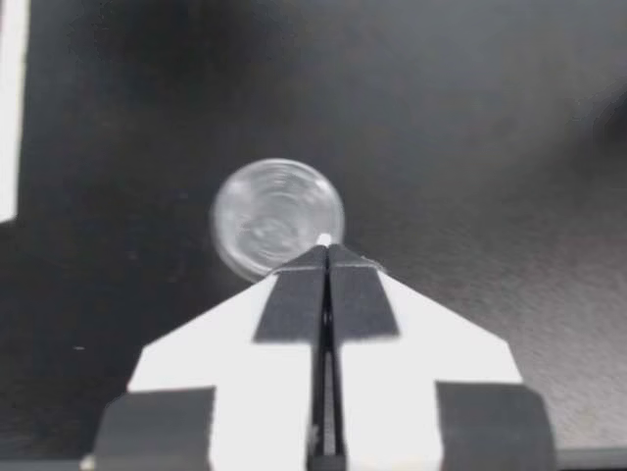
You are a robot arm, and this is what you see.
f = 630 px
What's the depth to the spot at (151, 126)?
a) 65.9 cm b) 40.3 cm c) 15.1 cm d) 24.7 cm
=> d) 24.7 cm
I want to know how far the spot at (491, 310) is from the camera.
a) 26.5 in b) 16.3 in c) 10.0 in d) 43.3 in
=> c) 10.0 in
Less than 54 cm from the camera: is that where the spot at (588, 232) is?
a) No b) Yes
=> b) Yes
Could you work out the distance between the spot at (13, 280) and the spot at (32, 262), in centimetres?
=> 0.9 cm.
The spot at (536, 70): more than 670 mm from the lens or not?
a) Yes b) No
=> b) No
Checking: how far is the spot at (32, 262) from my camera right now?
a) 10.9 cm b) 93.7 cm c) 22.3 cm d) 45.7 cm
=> c) 22.3 cm
